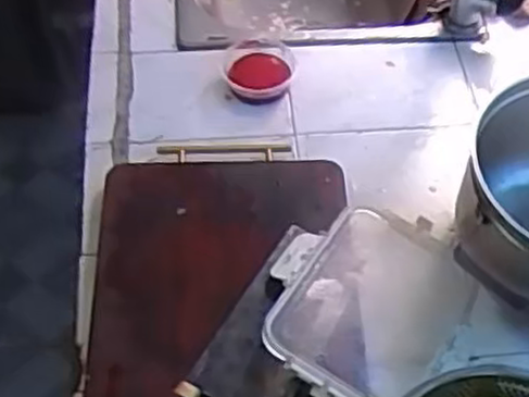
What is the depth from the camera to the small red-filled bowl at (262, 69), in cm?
93.9
